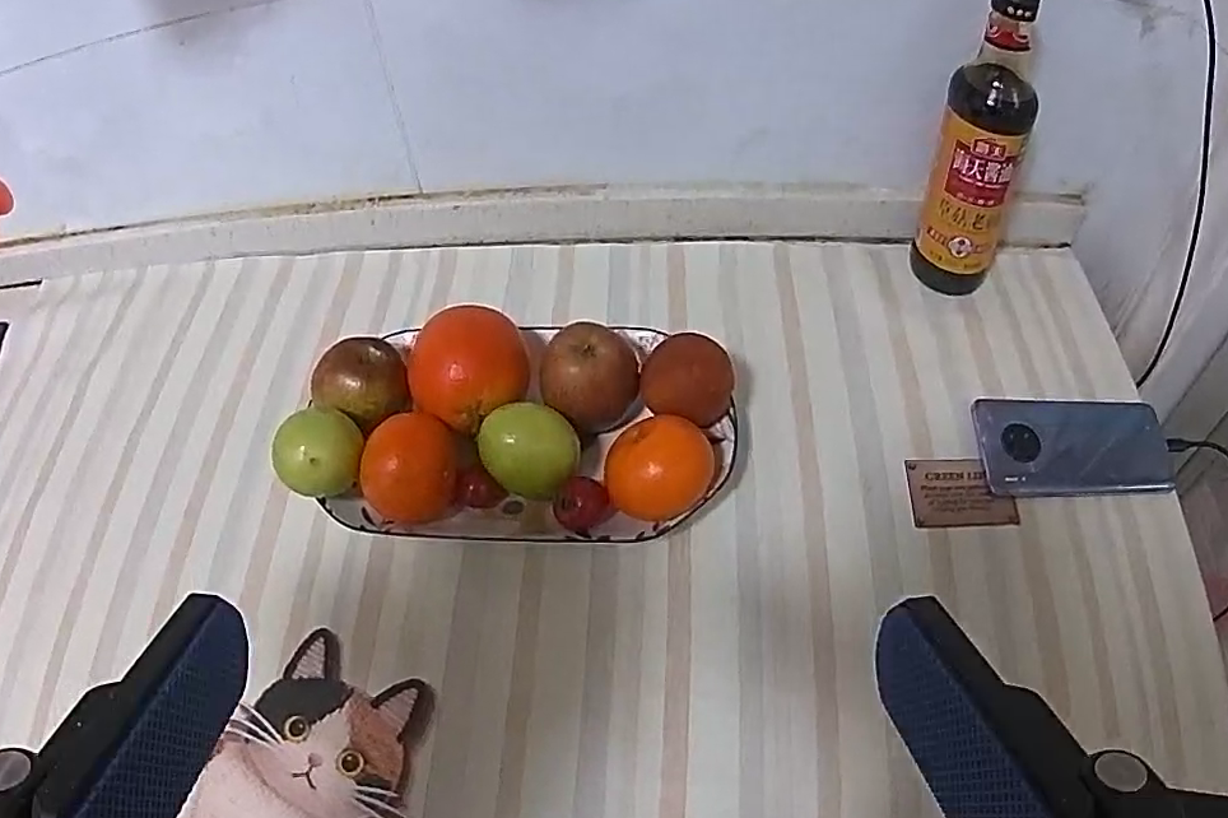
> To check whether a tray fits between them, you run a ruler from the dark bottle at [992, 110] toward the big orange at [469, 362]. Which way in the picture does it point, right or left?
left
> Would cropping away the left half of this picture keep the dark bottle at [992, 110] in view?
yes
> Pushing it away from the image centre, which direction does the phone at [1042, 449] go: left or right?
right
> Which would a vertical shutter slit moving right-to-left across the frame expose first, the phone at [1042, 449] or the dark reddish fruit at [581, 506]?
the phone
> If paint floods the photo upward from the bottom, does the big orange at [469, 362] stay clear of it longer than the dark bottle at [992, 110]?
no
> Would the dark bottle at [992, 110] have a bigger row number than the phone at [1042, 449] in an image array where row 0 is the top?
no
